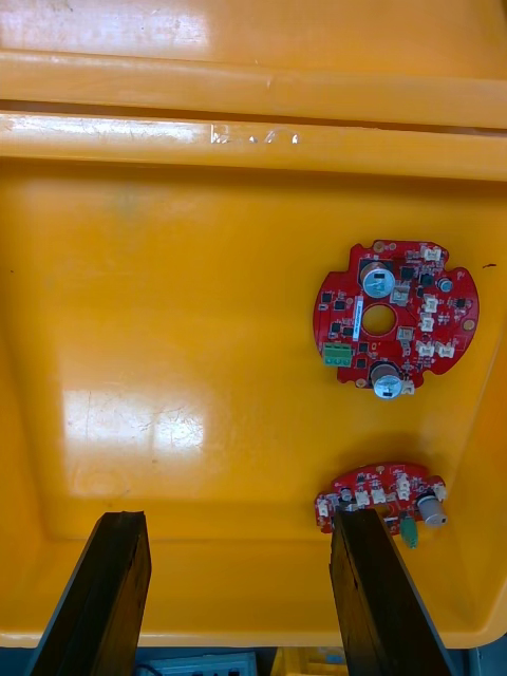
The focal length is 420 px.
Set the gripper width for the round red circuit board @ (x=433, y=315): how wide is it?
(A) 6 inches
(B) 4 inches
B
